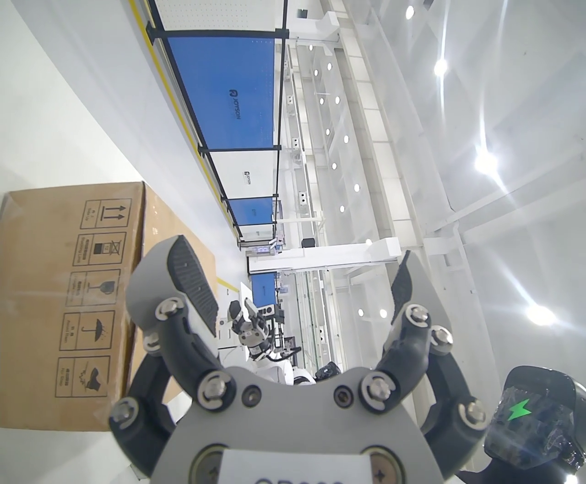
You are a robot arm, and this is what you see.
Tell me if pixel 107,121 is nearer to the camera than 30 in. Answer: No
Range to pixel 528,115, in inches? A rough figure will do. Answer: Depth: 155 in.
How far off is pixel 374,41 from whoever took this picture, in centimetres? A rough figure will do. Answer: Roughly 804 cm from the viewpoint.
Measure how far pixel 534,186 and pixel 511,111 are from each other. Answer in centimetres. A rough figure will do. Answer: Around 170 cm, point to point.
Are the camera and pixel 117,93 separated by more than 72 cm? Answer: Yes
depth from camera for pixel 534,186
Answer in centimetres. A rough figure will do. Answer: The depth is 418 cm.
